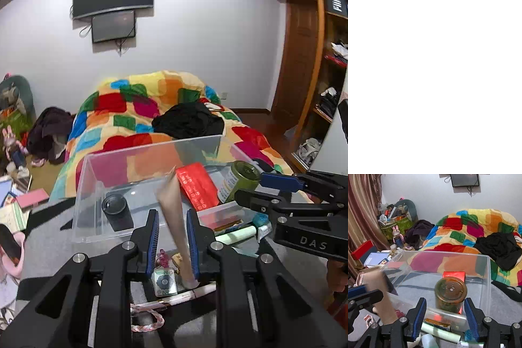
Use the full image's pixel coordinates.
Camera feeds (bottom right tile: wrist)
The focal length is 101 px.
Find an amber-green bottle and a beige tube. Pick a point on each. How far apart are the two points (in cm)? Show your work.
Amber-green bottle: at (450, 293), depth ≈ 11.6 cm
Beige tube: at (384, 307), depth ≈ 13.4 cm
Offset in the image plane ≈ 10.6 cm
Depth offset = 13.4 - 11.6 = 1.8 cm
Distance = √(offset in the image plane² + depth offset²) = √(10.6² + 1.8²) = 10.8 cm
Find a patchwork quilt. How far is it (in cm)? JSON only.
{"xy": [479, 224], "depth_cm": 67.2}
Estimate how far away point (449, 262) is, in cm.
25.9
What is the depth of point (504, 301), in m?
0.19
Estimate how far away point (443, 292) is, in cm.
11.6
